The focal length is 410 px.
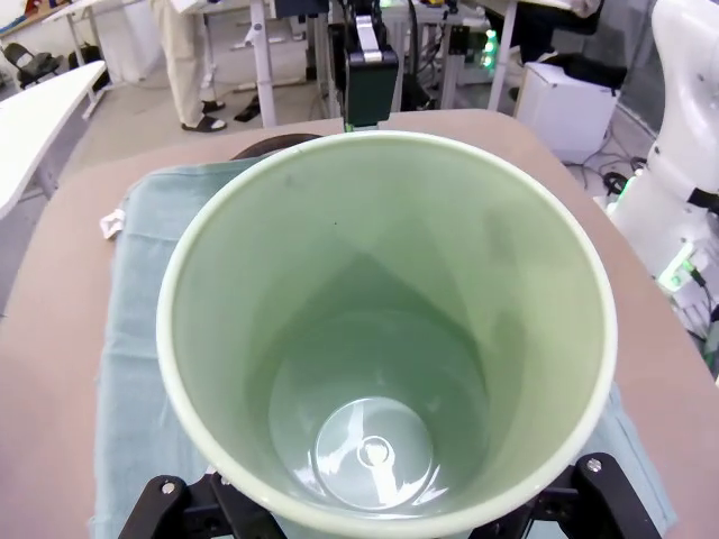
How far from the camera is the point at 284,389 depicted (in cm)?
15.3

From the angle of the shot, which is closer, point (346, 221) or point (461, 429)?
point (346, 221)

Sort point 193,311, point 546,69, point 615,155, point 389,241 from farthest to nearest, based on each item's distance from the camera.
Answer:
point 615,155
point 546,69
point 389,241
point 193,311

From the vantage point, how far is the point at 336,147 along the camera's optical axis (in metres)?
0.109

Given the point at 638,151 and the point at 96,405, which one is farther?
the point at 638,151

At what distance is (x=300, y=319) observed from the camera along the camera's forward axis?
147mm

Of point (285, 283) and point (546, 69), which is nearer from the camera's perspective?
point (285, 283)

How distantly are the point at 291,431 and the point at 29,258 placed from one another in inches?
13.93

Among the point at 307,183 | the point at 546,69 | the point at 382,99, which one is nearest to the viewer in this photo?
the point at 307,183

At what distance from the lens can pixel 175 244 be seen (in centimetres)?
31.3

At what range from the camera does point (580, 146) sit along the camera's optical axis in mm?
1908

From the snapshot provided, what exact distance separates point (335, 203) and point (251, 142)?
14.06 inches

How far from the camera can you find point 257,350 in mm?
132

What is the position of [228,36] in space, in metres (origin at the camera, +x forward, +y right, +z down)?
(3.630, -1.366, -2.516)

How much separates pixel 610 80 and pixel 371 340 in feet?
6.946

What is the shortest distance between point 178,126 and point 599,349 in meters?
2.837

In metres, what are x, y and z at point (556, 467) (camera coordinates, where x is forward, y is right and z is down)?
(0.061, 0.035, 0.034)

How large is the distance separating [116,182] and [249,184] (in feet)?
1.265

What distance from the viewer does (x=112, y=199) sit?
1.218 ft

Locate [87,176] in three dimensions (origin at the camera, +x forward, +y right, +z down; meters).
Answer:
(0.400, -0.323, -0.117)

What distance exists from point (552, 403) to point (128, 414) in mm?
231

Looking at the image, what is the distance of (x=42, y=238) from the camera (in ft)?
1.099

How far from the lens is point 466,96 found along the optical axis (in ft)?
8.239
